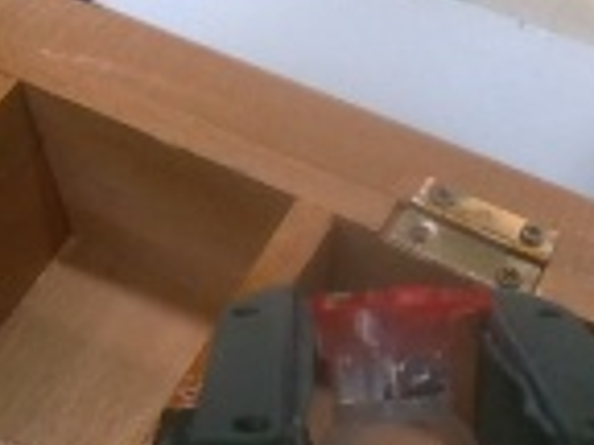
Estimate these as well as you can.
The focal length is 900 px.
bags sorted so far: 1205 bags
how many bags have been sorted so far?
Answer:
1205 bags have been sorted so far.
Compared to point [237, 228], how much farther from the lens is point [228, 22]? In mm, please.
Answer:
Approx. 80 millimeters
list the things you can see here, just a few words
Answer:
wooden box with compartments, hinge, screws, clear bag with red top, gripper fingers
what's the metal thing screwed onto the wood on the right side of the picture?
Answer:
it's a brass-coloured hinge.
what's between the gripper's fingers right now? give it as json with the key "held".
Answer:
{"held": "small clear plastic bag with a red top edge"}
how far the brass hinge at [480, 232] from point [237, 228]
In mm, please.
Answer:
Approx. 44 millimeters
